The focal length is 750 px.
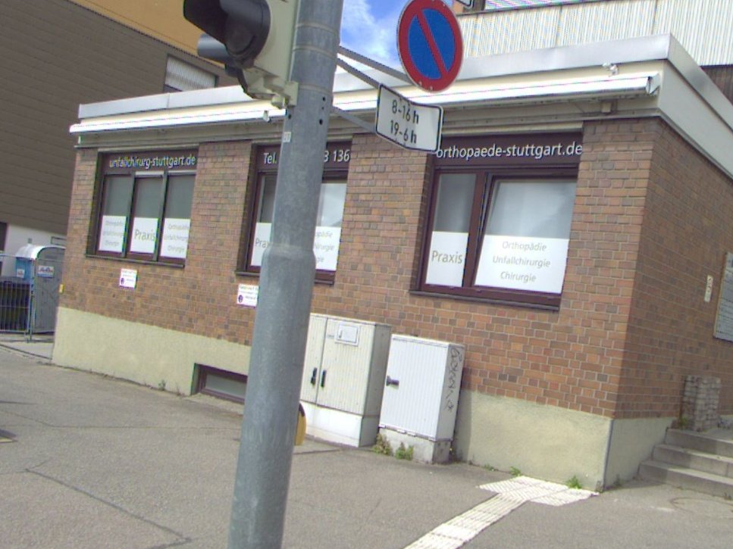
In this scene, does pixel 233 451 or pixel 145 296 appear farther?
pixel 145 296

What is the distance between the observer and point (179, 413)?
9983mm

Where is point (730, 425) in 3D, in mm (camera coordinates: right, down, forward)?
(4616, 1820, 8967)

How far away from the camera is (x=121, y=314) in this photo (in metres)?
12.9

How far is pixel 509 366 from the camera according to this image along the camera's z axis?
7.78 m

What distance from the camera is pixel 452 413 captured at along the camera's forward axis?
7.92 meters

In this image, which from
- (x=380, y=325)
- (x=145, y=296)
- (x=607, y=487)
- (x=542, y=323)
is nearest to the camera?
(x=607, y=487)

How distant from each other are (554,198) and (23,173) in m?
18.2

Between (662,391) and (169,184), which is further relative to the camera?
(169,184)

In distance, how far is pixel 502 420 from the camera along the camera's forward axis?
7.74 m

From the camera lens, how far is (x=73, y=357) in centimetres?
1389

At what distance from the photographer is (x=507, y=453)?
7.64 m

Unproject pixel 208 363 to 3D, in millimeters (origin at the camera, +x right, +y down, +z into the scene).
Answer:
(-2306, 1272, 11212)

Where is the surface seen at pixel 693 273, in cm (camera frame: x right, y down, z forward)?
(366, -2, 811)

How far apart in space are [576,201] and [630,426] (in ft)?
7.51

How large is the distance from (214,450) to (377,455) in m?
1.74

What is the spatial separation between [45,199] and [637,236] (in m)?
19.6

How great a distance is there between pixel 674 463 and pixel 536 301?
2.23 meters

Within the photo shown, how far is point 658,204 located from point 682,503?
2793 mm

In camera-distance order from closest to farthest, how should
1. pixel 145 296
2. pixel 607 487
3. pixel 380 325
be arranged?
pixel 607 487, pixel 380 325, pixel 145 296

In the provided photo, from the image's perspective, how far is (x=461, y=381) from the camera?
799 centimetres

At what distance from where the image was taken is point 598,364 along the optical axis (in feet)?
23.3

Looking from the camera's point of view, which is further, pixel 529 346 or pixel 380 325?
pixel 380 325
